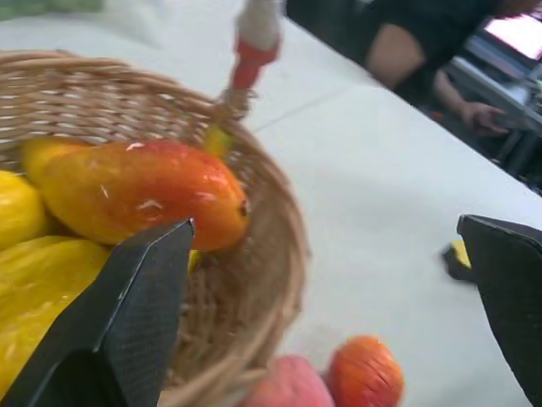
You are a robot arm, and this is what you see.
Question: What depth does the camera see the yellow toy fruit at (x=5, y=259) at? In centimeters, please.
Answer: Roughly 17 centimeters

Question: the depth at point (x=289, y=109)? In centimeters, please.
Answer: Roughly 46 centimeters

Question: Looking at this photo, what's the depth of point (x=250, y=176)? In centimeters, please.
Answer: Roughly 24 centimeters

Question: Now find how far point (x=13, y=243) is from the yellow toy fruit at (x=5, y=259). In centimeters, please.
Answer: Roughly 2 centimeters

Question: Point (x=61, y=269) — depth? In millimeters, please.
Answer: Roughly 176 millimeters

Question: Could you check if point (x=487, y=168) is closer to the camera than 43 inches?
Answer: Yep

